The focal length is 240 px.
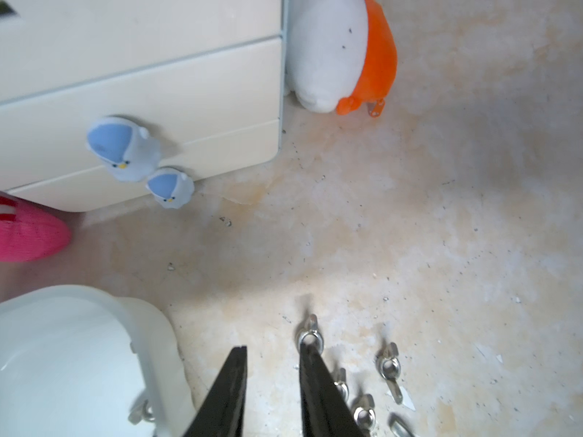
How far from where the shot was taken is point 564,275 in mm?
200

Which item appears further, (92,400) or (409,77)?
(409,77)

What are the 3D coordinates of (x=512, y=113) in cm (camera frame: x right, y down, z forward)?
(19.7, -8.8, 22.9)

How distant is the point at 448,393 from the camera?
17.8 cm

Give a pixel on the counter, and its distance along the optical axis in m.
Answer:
(469, 246), 0.201 m

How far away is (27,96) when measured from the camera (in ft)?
0.292

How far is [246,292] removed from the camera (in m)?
0.184

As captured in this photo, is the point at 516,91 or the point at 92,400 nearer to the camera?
the point at 92,400

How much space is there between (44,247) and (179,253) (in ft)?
0.291

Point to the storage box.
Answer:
(52, 359)

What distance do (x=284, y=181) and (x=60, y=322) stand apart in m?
0.183

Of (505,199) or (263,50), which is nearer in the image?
(263,50)

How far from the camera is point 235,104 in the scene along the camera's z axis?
0.130 m

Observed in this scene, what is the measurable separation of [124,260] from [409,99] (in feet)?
0.895

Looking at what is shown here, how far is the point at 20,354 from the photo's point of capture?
0.165 meters

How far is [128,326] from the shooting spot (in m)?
0.115

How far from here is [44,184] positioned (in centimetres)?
13.9

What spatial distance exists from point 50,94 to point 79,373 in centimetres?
17.5

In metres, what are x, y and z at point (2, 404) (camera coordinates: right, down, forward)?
(-0.202, 0.122, 0.159)
